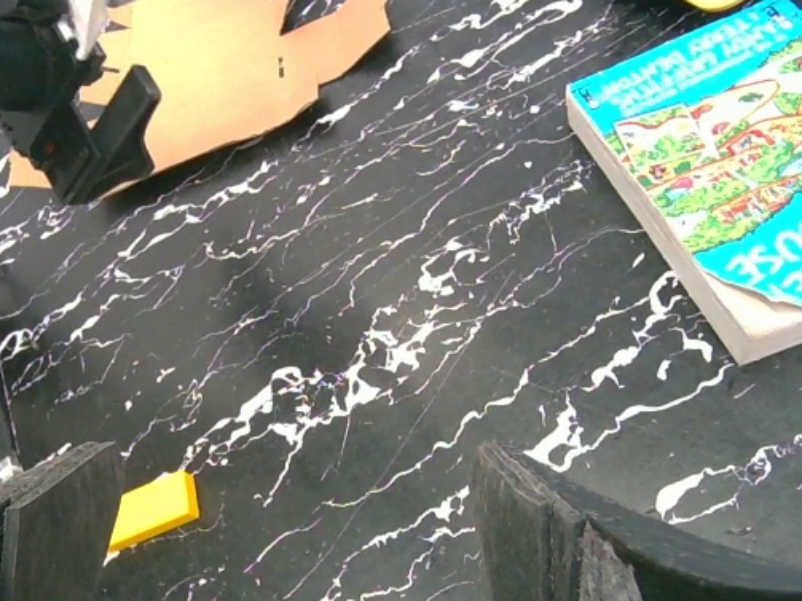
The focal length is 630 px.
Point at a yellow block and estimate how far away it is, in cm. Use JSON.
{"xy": [161, 506], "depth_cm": 38.1}
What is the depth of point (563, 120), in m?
0.409
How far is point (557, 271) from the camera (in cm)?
36.3
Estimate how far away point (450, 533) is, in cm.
32.2
